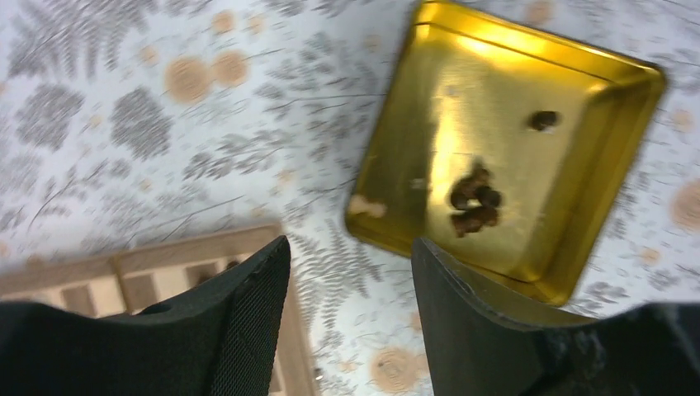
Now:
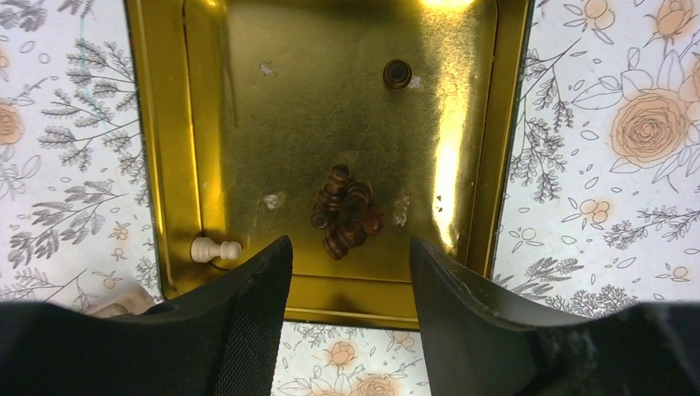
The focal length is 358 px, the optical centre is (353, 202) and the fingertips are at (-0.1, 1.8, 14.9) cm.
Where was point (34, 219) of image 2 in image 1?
[219, 146]
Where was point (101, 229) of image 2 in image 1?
[270, 169]
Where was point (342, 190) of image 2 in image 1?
[481, 187]
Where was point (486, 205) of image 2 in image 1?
[577, 230]
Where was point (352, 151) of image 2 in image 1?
[491, 164]
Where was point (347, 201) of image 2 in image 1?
[488, 196]
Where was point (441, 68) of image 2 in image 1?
[570, 126]
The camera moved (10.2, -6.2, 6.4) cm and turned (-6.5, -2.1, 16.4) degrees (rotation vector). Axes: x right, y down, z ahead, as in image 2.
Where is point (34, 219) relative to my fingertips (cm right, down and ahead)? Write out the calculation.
Match in image 1: (219, 146)
Lens distortion: small
With the camera's turn undone = (219, 146) rotated by (6.5, 2.1, -16.4) degrees = (215, 144)
Parallax in x = 215 − 34 = 181 px
Pixels from centre = 215 − 353 = -138 px
Depth = (focal length × move right − pixels from centre × move ahead) / parallax = (358 × 10.2 − (-138) × 6.4) / 181 = (3651.6 − (-883.2)) / 181 = 4534.8 / 181 = 25.1 cm
Right of the camera ≈ -22.7 cm
Down from the camera ≈ 1.2 cm
Offset = (right, down, depth) − fingertips = (-22.7, 1.2, 25.1) − (-0.1, 1.8, 14.9) = (-22.6, -0.6, 10.2) cm
Between the fingers? no
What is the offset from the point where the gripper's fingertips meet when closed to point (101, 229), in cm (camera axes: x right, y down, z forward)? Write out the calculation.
Match in image 1: (270, 169)
Lens distortion: small
With the camera's turn undone = (270, 169) rotated by (6.5, 2.1, -16.4) degrees = (271, 152)
Parallax in x = 271 − 101 = 170 px
Pixels from centre = 271 − 353 = -82 px
Depth = (focal length × move right − pixels from centre × move ahead) / parallax = (358 × 10.2 − (-82) × 6.4) / 170 = (3651.6 − (-524.8)) / 170 = 4176.4 / 170 = 24.6 cm
Right of the camera ≈ -17.5 cm
Down from the camera ≈ 1.9 cm
Offset = (right, down, depth) − fingertips = (-17.5, 1.9, 24.6) − (-0.1, 1.8, 14.9) = (-17.4, 0.1, 9.7) cm
Between the fingers? no
